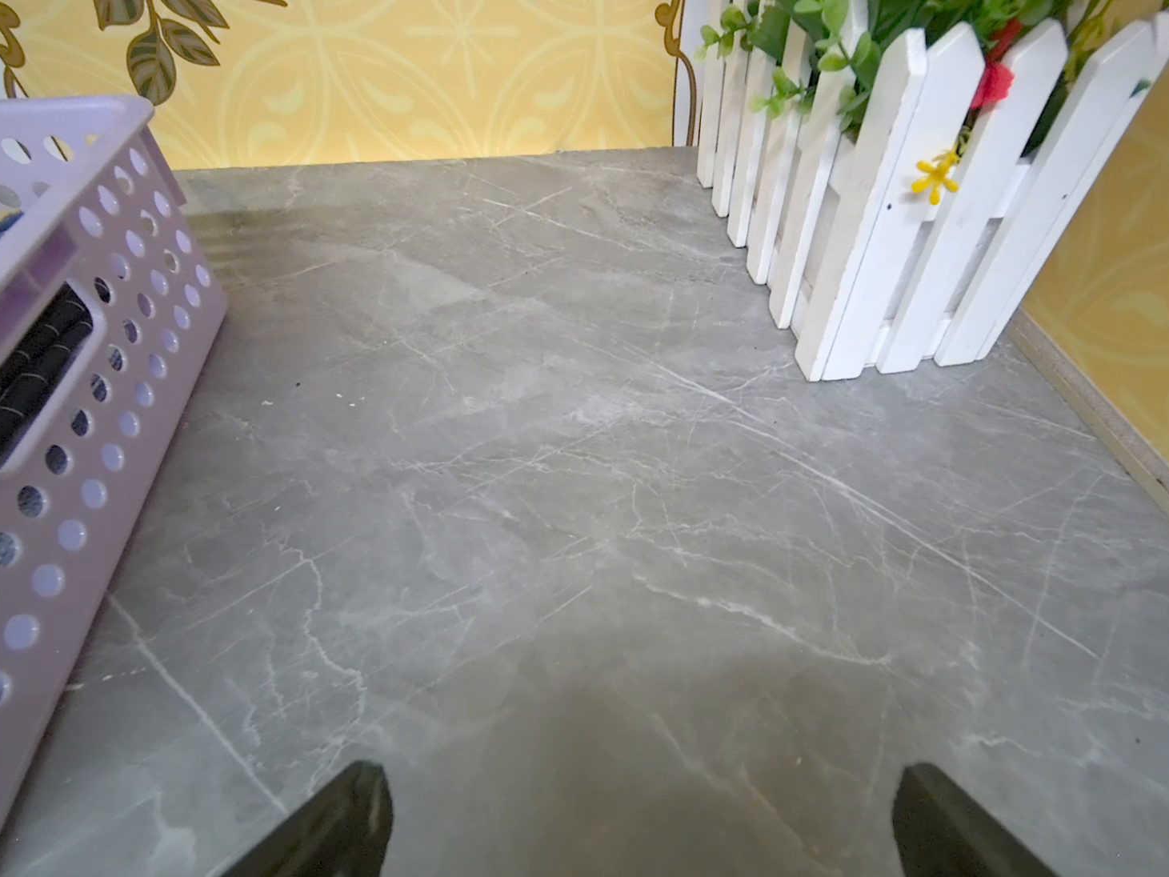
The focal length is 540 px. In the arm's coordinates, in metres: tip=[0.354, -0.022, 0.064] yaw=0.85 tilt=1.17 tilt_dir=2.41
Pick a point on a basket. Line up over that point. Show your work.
Basket: pixel (15, 498)
Spot straight below the gripper: (621, 853)
Offset right in the image ≈ -0.162 m
Offset up in the image ≈ 0.064 m
Image right, in the arm's axes = (cos(yaw), sin(yaw)) = (cos(0.85), sin(0.85)) = (0.660, 0.751)
Image up, in the arm's axes = (-sin(yaw), cos(yaw)) = (-0.751, 0.660)
Move = offset right * image right + offset up * image up = -0.162 * (0.660, 0.751) + 0.064 * (-0.751, 0.660) = (-0.155, -0.079) m
New position = tip + move = (0.354, -0.022) + (-0.155, -0.079) = (0.199, -0.101) m
Length of the move = sqrt((-0.155)^2 + (-0.079)^2) = 0.174 m
Lined up to begin with (within 0.02 m)? 0.174 >= 0.02, so no
